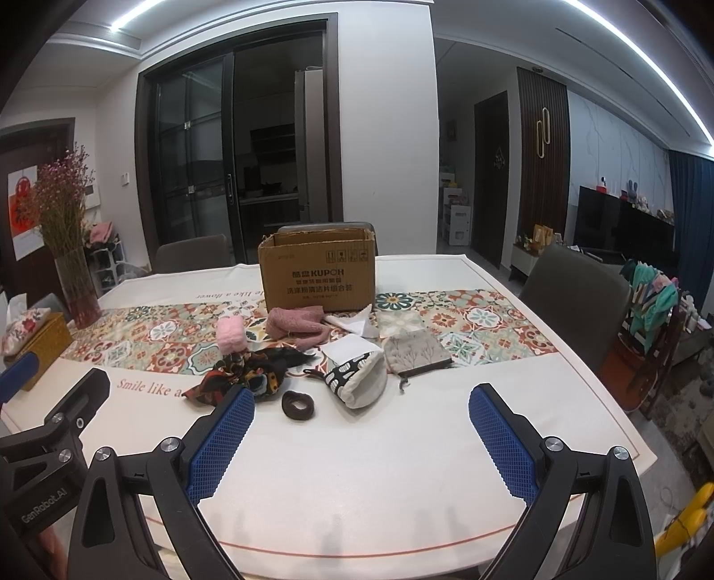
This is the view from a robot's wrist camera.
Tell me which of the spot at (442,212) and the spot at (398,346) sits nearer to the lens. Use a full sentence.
In the comparison between the spot at (442,212) and the spot at (398,346), the closer to the camera is the spot at (398,346).
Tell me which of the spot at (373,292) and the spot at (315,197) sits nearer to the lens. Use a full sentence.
In the comparison between the spot at (373,292) and the spot at (315,197), the closer to the camera is the spot at (373,292).
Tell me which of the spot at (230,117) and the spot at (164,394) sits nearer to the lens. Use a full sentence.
In the comparison between the spot at (230,117) and the spot at (164,394), the closer to the camera is the spot at (164,394).
